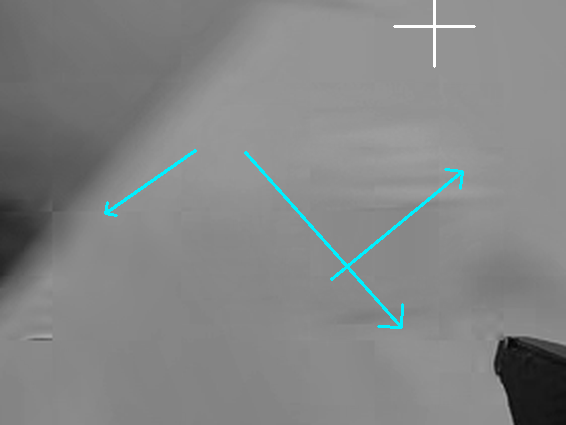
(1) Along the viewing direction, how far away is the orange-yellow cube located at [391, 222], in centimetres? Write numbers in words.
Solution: twenty-one centimetres
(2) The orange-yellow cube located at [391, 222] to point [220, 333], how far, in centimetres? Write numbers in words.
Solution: five centimetres
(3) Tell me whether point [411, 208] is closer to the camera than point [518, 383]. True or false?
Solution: false
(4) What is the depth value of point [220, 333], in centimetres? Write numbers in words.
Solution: twenty centimetres
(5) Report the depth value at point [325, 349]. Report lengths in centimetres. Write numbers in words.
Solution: twenty centimetres
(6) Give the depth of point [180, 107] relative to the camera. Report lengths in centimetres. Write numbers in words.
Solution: thirty-two centimetres
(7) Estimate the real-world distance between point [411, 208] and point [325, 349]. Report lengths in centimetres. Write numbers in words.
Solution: four centimetres
